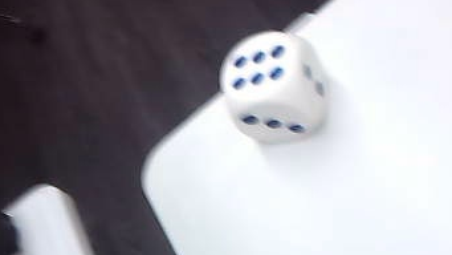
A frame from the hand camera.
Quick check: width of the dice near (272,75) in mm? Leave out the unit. 102
